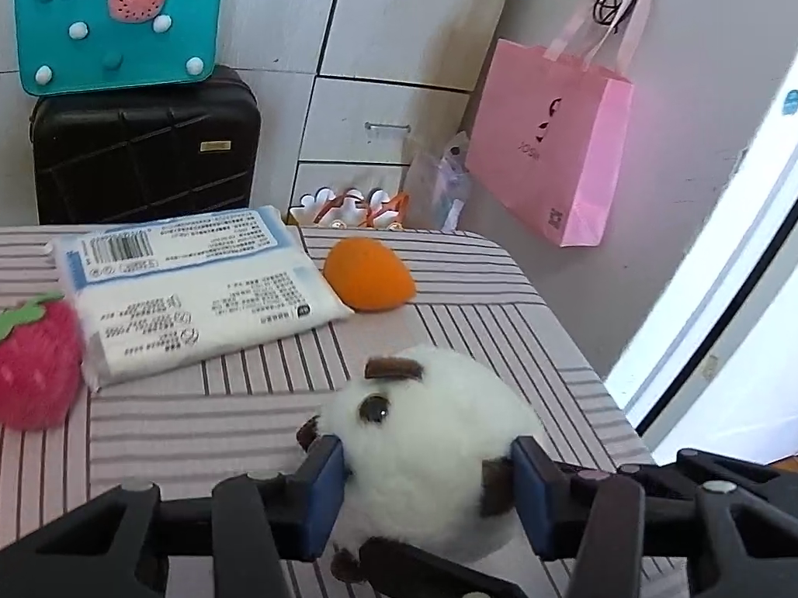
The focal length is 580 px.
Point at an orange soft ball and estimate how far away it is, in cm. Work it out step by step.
Pixel: (366, 273)
Opposite edges: (341, 240), (392, 308)
Span in pixels = √((392 − 341)² + (308 − 240)²) = 85 px
Real span ≈ 4.5 cm
Distance = focal length × real span ÷ span in pixels = 580 × 4.5 ÷ 85 = 30.7 cm
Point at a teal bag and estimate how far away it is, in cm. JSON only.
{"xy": [107, 14], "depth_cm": 59.1}
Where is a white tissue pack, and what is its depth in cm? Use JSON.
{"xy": [163, 295], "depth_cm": 24.9}
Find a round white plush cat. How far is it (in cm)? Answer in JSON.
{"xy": [426, 427], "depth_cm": 14.6}
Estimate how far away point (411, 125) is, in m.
1.125
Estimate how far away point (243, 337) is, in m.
0.255
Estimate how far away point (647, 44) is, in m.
0.712
